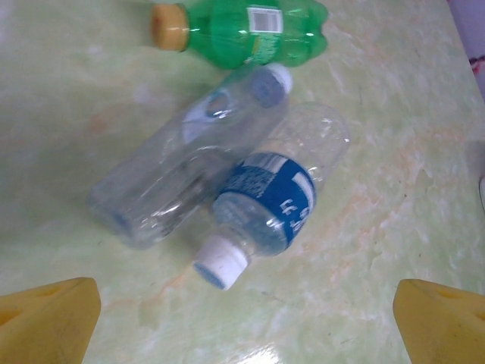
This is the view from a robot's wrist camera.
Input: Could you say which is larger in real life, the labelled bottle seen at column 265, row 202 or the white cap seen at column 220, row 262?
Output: The labelled bottle.
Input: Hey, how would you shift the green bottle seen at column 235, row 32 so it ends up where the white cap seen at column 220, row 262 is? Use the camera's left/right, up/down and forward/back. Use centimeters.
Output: Left by 0.8 centimeters; down by 15.8 centimeters; back by 4.2 centimeters.
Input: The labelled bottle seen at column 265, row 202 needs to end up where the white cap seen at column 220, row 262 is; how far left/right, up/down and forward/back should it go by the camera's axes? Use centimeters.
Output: Left by 2.8 centimeters; down by 3.5 centimeters; back by 0.6 centimeters.
